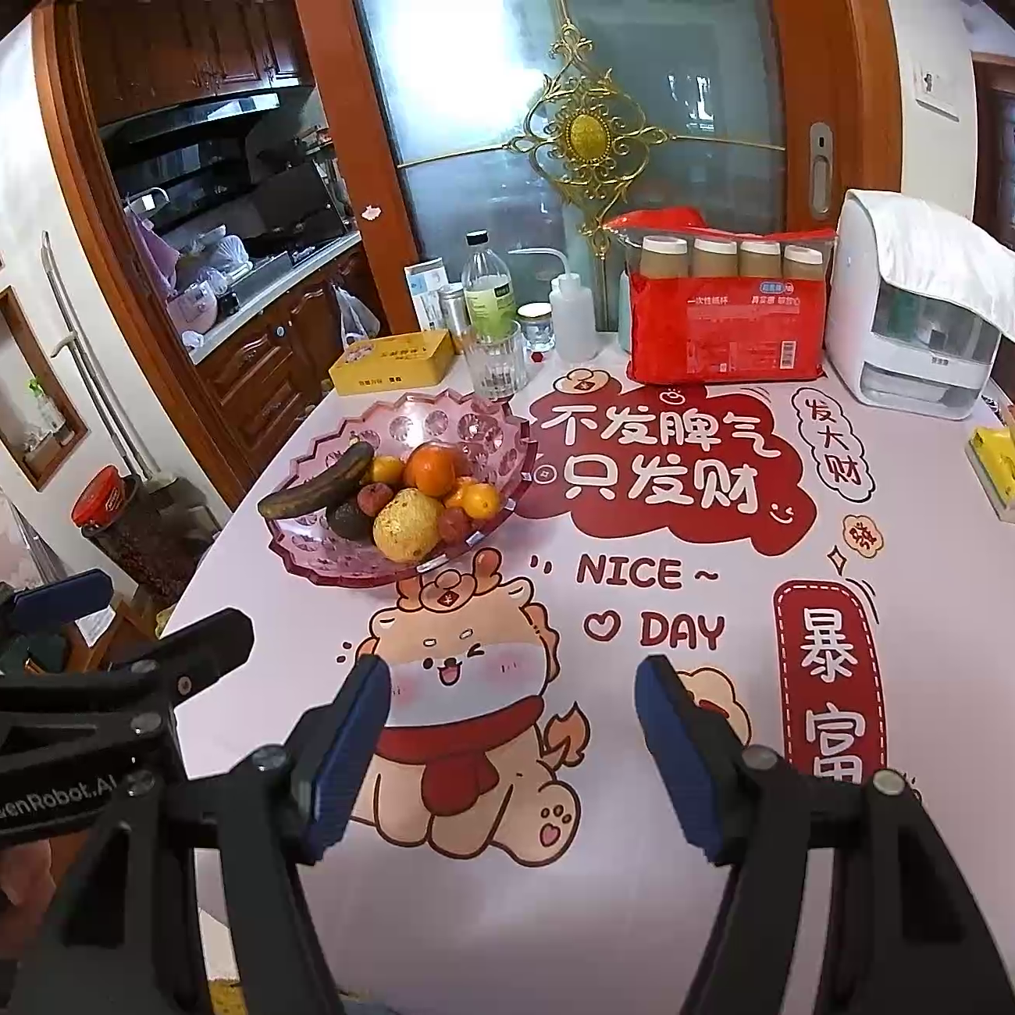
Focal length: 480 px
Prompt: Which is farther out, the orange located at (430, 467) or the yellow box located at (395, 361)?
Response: yellow box

